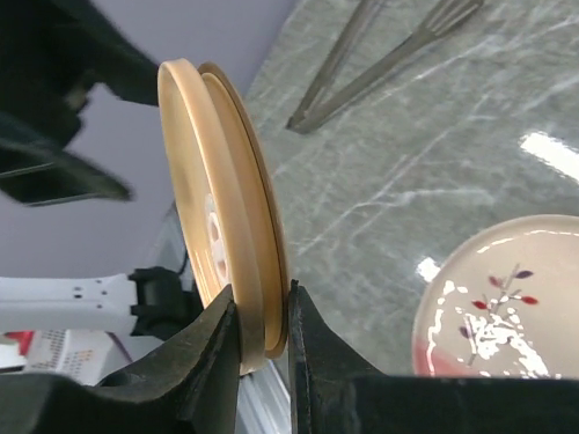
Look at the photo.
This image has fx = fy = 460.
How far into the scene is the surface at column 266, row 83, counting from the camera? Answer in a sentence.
In camera coordinates, the surface at column 266, row 83 has a depth of 72.1 centimetres.
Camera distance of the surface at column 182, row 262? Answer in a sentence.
The surface at column 182, row 262 is at a depth of 80.3 centimetres.
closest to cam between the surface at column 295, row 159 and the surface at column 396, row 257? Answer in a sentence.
Out of the surface at column 295, row 159 and the surface at column 396, row 257, closest to the camera is the surface at column 396, row 257.
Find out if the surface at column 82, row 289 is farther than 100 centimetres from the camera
No
